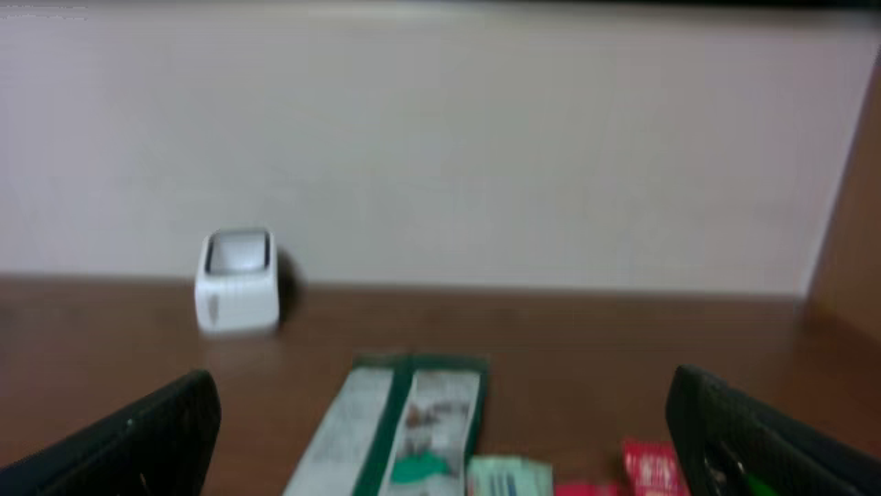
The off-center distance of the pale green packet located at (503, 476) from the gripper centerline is 4.4 cm to the right.
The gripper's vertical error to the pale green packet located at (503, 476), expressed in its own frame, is 19.7 cm down.
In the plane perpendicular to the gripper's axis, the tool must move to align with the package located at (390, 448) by 3.6 cm to the left and 20.8 cm down.
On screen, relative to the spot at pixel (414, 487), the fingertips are higher.
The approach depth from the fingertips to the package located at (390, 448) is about 17.1 cm.
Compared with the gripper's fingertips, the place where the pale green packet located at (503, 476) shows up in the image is lower.
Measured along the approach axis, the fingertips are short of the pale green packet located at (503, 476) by 13.9 cm.
